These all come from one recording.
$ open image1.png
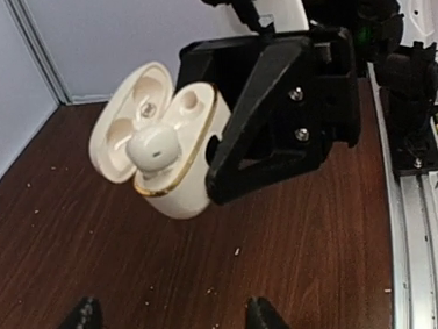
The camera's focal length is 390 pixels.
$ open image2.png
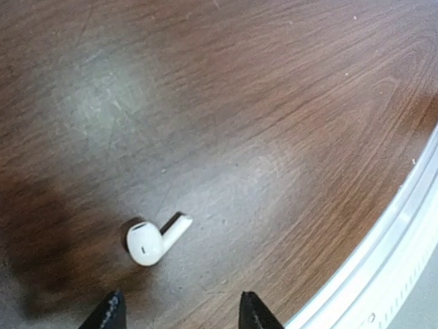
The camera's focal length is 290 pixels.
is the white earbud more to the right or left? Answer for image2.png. left
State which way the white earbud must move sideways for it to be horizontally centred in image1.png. right
